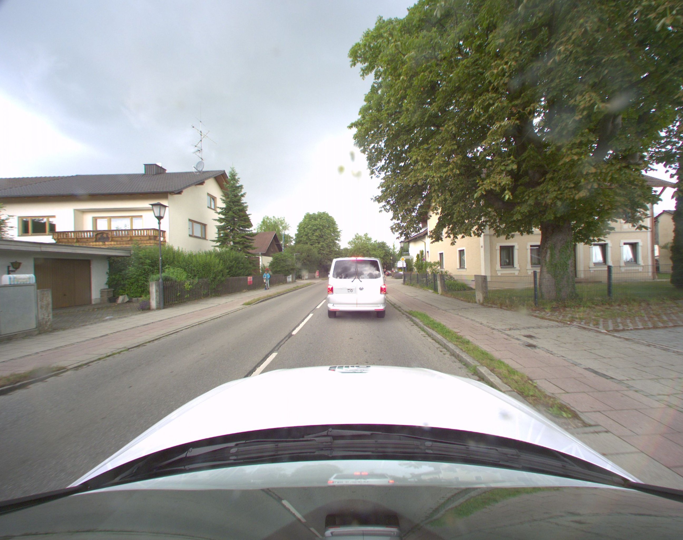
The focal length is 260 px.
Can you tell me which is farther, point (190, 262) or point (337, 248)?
point (337, 248)

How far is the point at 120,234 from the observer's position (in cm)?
1625

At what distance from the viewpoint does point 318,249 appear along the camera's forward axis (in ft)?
172

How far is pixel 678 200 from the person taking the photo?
1023 cm

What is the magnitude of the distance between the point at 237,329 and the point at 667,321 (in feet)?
32.1

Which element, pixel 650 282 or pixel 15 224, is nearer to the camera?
pixel 650 282

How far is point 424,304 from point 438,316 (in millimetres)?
3217

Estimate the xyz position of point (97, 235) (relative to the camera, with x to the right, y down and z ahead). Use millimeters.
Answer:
(-15959, -2118, 16400)

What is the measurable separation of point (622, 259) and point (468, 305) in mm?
14820

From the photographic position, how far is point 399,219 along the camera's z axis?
381 inches

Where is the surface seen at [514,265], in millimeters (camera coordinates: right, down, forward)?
(10589, -196, 16091)

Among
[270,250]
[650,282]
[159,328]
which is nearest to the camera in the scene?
[159,328]

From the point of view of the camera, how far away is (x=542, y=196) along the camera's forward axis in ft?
18.1

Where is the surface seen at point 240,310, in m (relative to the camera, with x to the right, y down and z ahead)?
(-4.32, 1.68, 10.45)

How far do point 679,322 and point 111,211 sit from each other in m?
27.0

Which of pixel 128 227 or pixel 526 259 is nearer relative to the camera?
pixel 526 259

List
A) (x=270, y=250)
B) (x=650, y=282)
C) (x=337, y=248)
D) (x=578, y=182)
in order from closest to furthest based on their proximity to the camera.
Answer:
(x=578, y=182)
(x=650, y=282)
(x=270, y=250)
(x=337, y=248)

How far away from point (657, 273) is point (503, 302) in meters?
17.1

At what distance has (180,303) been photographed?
1157cm

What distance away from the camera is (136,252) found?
1409 centimetres

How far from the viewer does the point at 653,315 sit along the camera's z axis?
19.6 ft

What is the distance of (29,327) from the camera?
1.81m

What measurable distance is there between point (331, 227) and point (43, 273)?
5572cm
